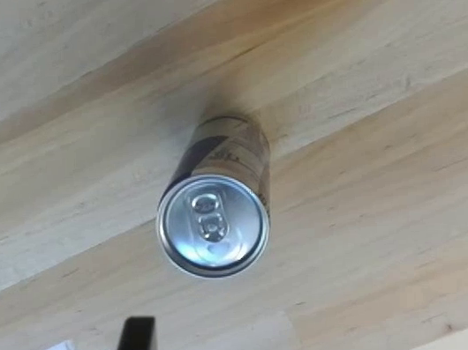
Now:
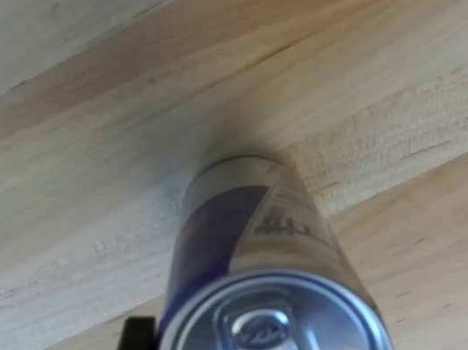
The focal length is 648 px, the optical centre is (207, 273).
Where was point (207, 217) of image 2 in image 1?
[191, 155]
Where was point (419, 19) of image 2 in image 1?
[334, 31]
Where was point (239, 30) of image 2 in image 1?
[221, 38]
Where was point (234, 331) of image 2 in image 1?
[193, 205]
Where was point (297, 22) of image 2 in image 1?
[257, 33]
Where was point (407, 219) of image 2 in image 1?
[333, 159]
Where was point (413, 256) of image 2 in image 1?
[338, 182]
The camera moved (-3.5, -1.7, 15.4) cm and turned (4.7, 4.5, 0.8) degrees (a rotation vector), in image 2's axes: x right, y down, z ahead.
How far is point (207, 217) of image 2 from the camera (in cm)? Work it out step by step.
Match in image 1: (191, 155)
Lens distortion: small
Corrected for the turn = (191, 155) rotated by (-4.7, -4.5, -0.8) degrees = (139, 209)
Shift in x = 139 - 207 = -68 px
Pixels from centre = 139 - 207 = -68 px
Depth = (focal length * move right - pixels from centre * move ahead) / shift = (648 * (-3.5) - (-68) * 15.4) / (-68) = (-2268 - (-1047.2)) / (-68) = -1220.8 / (-68) = 18.0 cm
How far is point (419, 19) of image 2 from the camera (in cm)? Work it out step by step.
Match in image 1: (334, 31)
Lens distortion: small
Corrected for the turn = (334, 31) rotated by (-4.7, -4.5, -0.8) degrees = (276, 91)
Shift in x = 276 - 419 = -143 px
Pixels from centre = 276 - 207 = 69 px
Depth = (focal length * move right - pixels from centre * move ahead) / shift = (648 * (-3.5) - 69 * 15.4) / (-143) = (-2268 - 1062.6) / (-143) = -3330.6 / (-143) = 23.3 cm
